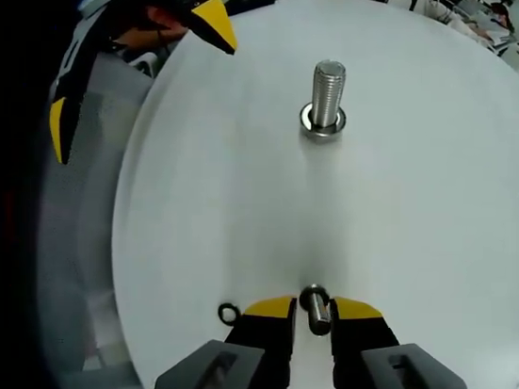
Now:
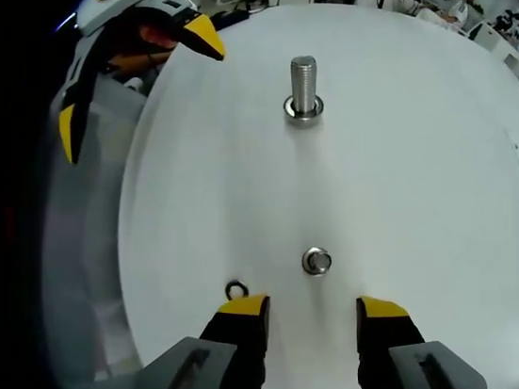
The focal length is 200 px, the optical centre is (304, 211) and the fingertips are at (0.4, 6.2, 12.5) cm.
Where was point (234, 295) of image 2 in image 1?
[226, 316]
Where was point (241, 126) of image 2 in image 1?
[249, 131]
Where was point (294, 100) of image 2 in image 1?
[312, 110]
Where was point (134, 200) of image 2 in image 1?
[132, 191]
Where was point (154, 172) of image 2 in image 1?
[153, 169]
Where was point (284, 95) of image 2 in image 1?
[303, 101]
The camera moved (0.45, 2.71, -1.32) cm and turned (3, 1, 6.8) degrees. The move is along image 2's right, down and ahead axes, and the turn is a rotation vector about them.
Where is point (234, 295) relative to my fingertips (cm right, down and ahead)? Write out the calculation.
In image 1: (226, 316)
Lens distortion: too large to triangulate
Depth by eye ~ 13.7 cm
Right of the camera ~ -5.4 cm
Down from the camera ~ 6.4 cm
Offset = (right, down, depth) - fingertips = (-5.4, 6.4, 13.7) - (0.4, 6.2, 12.5) = (-5.8, 0.2, 1.2) cm
Is that point where the fingertips would close? no
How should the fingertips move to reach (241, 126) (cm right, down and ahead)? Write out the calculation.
In image 1: (249, 131)
Lens distortion: too large to triangulate
Depth by eye ~ 17.6 cm
Right of the camera ~ -6.2 cm
Down from the camera ~ -8.3 cm
Offset = (right, down, depth) - fingertips = (-6.2, -8.3, 17.6) - (0.4, 6.2, 12.5) = (-6.6, -14.5, 5.1) cm
Is that point where the fingertips would close? no
